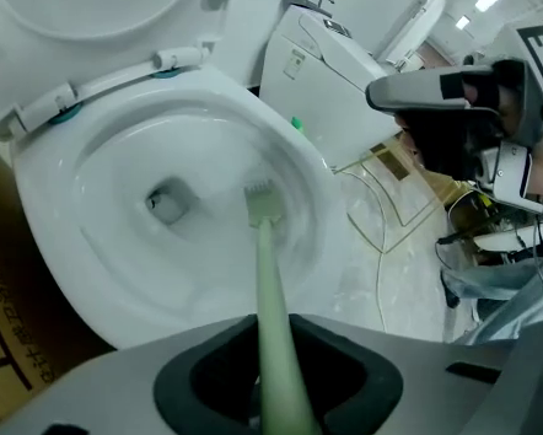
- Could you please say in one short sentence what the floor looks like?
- The floor is pale and shiny, with cables lying across it.
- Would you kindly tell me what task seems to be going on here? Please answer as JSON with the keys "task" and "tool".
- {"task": "cleaning a toilet bowl", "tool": "pale green brush"}
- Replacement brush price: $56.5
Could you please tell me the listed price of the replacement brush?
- It is $56.5.
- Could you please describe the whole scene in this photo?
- A pale green brush with a long handle reaches into a white toilet bowl, with the gripper visible along the bottom edge. A white appliance stands behind the toilet, and cables run across the shiny floor. At the right, there is another dark and grey device, along with part of a person's clothing.
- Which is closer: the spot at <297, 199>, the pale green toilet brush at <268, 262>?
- the pale green toilet brush at <268, 262>
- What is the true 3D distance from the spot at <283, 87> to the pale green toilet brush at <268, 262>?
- roughly 75.5 cm
